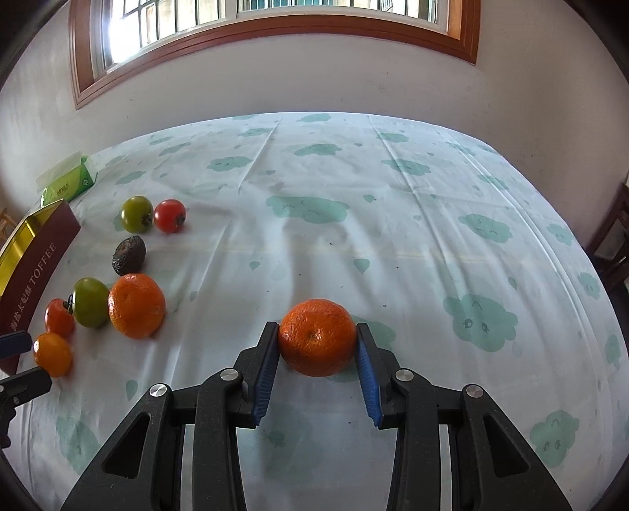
**Question:** How far apart, point to point, are the dark fruit at (129, 254) and the orange at (317, 330)?
**Answer:** The segment joining the dark fruit at (129, 254) and the orange at (317, 330) has a length of 0.156 m.

**Question:** Would the orange at (317, 330) go between two walls 0.06 m apart? Yes or no?
**Answer:** yes

**Question:** Say the depth of the dark fruit at (129, 254).
**Answer:** From the lens, the dark fruit at (129, 254) is about 0.147 m away.

**Question:** What depth does the camera see the orange at (317, 330) at?
**Answer:** The camera's distance to the orange at (317, 330) comes out to 0.103 m.

